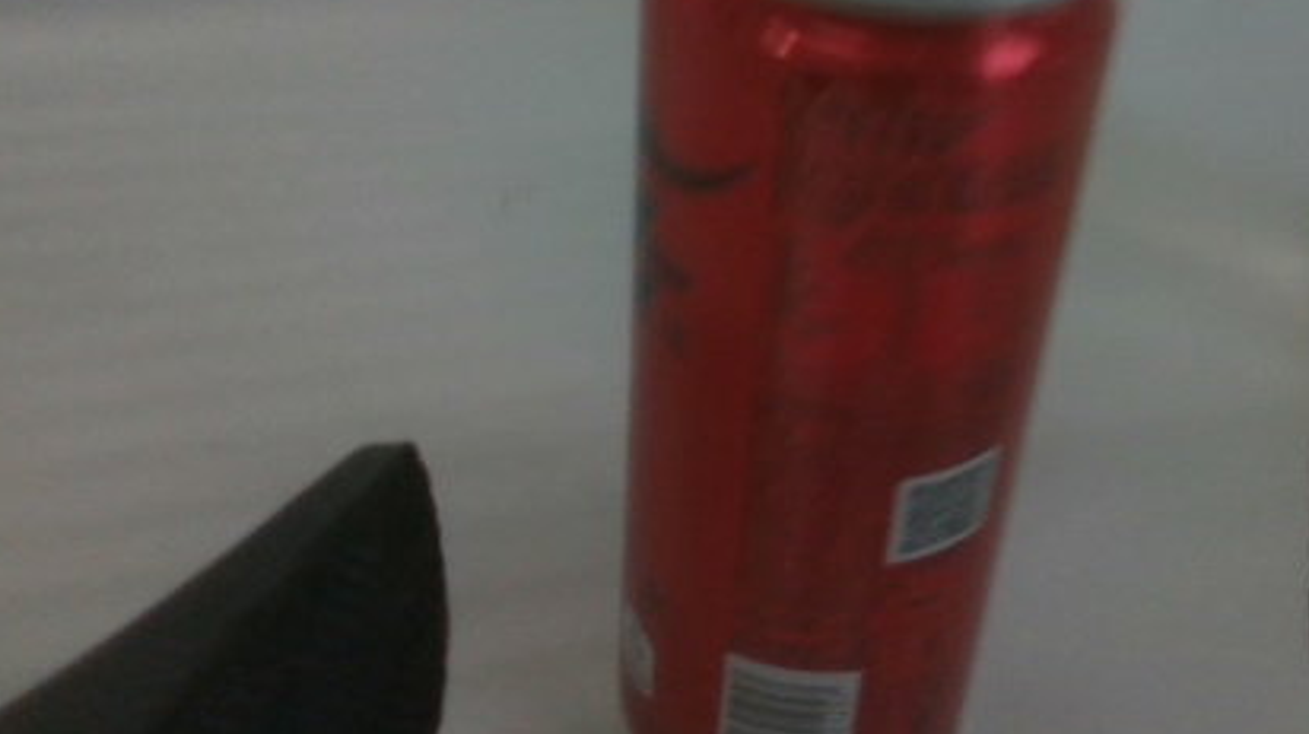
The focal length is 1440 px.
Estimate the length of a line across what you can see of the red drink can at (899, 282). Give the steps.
Actual size: about 5.5 cm
Edges: (638, 274), (1054, 287)
Apparent size = sqrt((1054 - 638)^2 + (287 - 274)^2) = 416 px
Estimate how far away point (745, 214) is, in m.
0.166
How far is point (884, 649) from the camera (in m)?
0.204
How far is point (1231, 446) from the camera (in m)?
0.323
